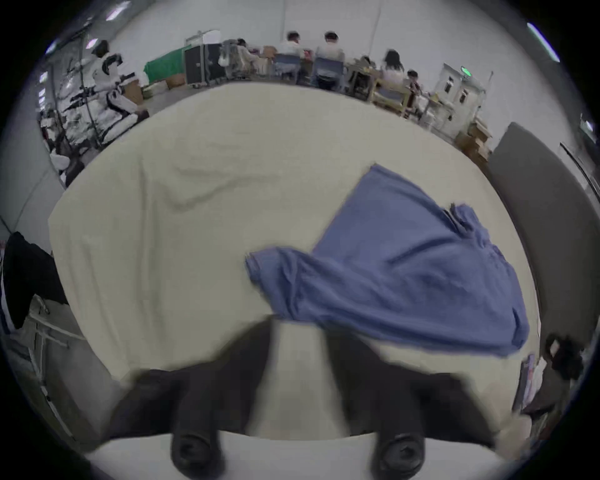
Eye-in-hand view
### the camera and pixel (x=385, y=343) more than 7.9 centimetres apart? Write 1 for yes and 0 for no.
1

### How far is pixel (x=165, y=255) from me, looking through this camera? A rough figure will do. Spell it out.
nineteen centimetres

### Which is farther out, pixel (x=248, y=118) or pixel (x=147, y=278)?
pixel (x=248, y=118)

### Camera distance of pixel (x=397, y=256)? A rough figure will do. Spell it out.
eighteen centimetres

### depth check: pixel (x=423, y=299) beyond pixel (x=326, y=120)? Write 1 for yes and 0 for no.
0

